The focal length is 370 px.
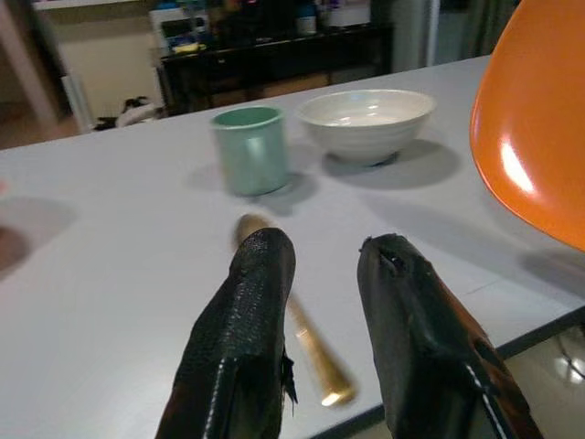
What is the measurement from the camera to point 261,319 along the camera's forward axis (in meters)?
0.064

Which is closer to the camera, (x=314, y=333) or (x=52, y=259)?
(x=314, y=333)

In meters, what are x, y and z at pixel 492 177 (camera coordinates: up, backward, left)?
(0.030, -0.260, -0.137)

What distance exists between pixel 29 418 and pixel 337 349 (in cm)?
18.0

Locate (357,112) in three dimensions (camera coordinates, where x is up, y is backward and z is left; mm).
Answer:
(150, -511, -85)

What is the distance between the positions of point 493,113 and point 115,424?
0.311m

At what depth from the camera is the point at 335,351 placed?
228 mm

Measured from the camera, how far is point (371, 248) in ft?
0.302

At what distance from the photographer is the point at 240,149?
0.381 metres

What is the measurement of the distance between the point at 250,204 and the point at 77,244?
6.87 inches

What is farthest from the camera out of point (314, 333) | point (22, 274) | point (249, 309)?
point (22, 274)

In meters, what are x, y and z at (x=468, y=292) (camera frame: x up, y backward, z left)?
(-0.050, -0.261, -0.121)

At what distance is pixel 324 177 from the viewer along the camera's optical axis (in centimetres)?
43.8

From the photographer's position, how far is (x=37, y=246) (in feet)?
1.203

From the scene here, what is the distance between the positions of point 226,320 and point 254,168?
34.0 centimetres

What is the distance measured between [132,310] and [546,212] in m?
0.298

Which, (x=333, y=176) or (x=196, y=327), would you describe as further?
(x=333, y=176)

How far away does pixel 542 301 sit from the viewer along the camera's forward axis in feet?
0.805

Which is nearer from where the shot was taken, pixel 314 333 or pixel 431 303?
pixel 431 303

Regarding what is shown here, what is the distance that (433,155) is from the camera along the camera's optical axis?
0.462 meters

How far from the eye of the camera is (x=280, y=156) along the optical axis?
40.9cm

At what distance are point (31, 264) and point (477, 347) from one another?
1.285ft

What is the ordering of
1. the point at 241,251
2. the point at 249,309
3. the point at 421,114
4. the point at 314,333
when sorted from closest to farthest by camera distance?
the point at 249,309
the point at 241,251
the point at 314,333
the point at 421,114
